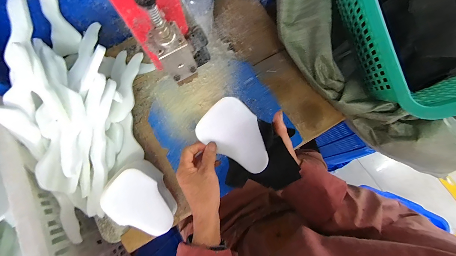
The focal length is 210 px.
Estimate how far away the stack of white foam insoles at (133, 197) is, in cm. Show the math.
Endpoints: (113, 176), (171, 227)
Physical span: about 16.3 cm
Apparent span = sqrt((171 - 113)^2 + (227 - 176)^2) = 77 px
Distance from the camera = focal length * physical span / apparent span = 210 * 16.3 / 77 = 44.5 cm
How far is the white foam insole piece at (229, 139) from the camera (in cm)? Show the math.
Endpoints: (202, 117), (268, 164)
Physical span: about 14.2 cm
Apparent span = sqrt((268 - 202)^2 + (164 - 117)^2) = 81 px
Distance from the camera = focal length * physical span / apparent span = 210 * 14.2 / 81 = 36.8 cm
